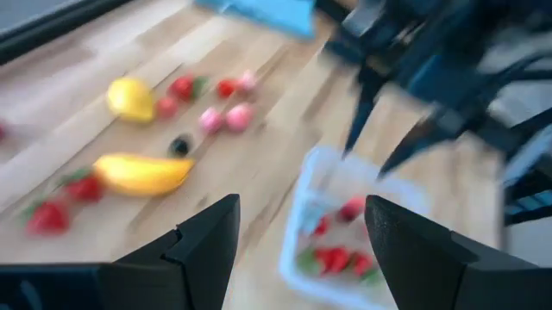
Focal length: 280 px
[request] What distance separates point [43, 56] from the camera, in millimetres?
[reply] 337 mm.
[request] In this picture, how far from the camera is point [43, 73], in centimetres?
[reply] 32.8 cm.
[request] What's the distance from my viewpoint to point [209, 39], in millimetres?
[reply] 447 mm.
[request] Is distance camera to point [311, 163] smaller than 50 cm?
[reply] Yes.
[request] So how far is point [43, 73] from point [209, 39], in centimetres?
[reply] 22.5 cm.
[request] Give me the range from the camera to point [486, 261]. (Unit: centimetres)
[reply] 5.9 cm.
